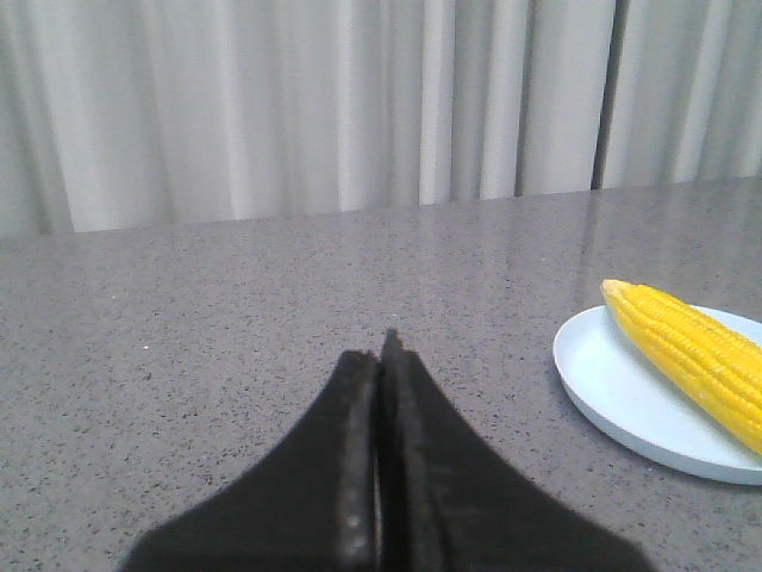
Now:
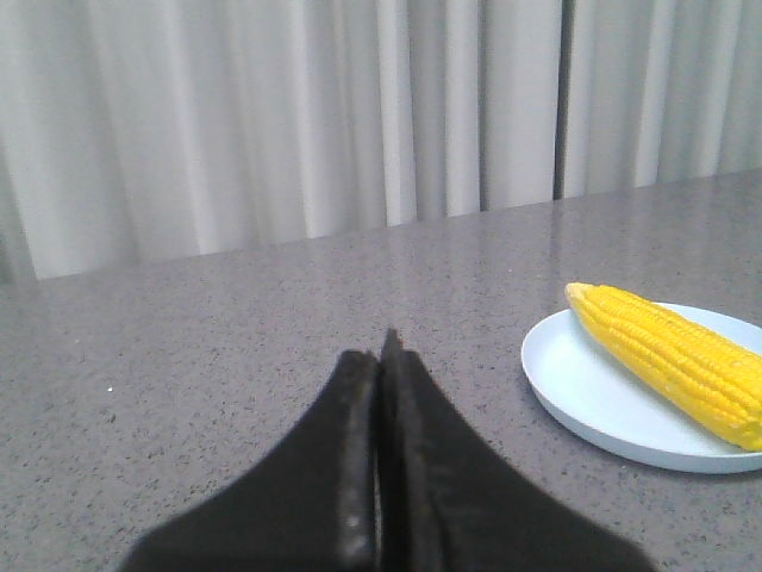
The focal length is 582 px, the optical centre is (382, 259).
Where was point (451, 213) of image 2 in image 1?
[486, 197]
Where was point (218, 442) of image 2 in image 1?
[250, 409]
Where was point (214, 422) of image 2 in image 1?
[247, 388]
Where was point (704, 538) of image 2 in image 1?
[727, 546]
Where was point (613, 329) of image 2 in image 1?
[649, 330]
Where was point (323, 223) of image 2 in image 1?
[356, 197]
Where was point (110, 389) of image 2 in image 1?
[146, 347]
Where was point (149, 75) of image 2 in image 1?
[196, 36]
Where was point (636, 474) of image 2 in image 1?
[662, 478]
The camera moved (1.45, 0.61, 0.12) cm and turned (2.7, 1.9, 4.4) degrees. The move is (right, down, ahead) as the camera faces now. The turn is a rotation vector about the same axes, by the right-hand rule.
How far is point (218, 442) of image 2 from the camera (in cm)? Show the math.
Match in image 1: (250, 409)
Lens distortion: small
Without the rotation = (250, 409) rotated by (-2.7, -1.9, -4.4) degrees = (241, 451)
Shift in x = 241 - 218 = 23 px
Pixels from centre = 241 - 382 = -141 px
Depth = (focal length * move right - pixels from centre * move ahead) / shift = (582 * 1.45 - (-141) * 0.12) / 23 = (843.9 - (-16.92)) / 23 = 860.82 / 23 = 37.4 cm
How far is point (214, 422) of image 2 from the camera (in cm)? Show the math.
Match in image 1: (247, 388)
Lens distortion: small
Without the rotation = (247, 388) rotated by (-2.7, -1.9, -4.4) degrees = (236, 429)
Shift in x = 236 - 214 = 22 px
Pixels from centre = 236 - 382 = -146 px
Depth = (focal length * move right - pixels from centre * move ahead) / shift = (582 * 1.45 - (-146) * 0.12) / 22 = (843.9 - (-17.52)) / 22 = 861.42 / 22 = 39.2 cm
